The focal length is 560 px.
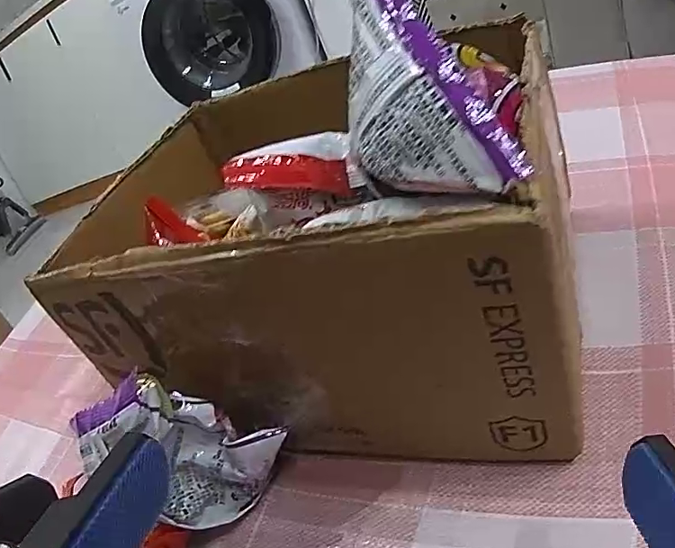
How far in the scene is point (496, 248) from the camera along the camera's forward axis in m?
0.144

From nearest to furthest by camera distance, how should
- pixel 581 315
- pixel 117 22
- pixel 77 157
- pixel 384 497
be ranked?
1. pixel 384 497
2. pixel 581 315
3. pixel 117 22
4. pixel 77 157

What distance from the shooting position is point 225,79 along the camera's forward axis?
6.640 ft

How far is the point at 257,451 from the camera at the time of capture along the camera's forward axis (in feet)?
0.722

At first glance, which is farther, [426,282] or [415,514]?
[415,514]

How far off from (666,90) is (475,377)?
1.294 ft

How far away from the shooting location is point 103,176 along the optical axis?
8.522ft

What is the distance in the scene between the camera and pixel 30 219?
9.557ft

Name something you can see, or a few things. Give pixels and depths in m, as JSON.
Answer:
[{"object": "open cardboard box", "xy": [371, 314], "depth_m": 0.176}]

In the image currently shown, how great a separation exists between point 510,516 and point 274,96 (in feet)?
0.941

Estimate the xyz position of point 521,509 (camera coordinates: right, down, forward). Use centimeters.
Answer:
(7.1, 9.4, 19.6)

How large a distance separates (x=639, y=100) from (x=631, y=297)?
0.255 m

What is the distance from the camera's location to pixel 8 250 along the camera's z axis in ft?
9.022

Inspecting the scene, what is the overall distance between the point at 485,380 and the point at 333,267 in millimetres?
65

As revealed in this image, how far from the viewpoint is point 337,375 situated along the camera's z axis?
20.5 cm

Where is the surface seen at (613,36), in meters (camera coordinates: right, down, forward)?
(0.809, -0.727, 1.404)

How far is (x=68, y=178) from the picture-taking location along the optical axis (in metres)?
2.693

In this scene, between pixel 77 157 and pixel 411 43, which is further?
pixel 77 157
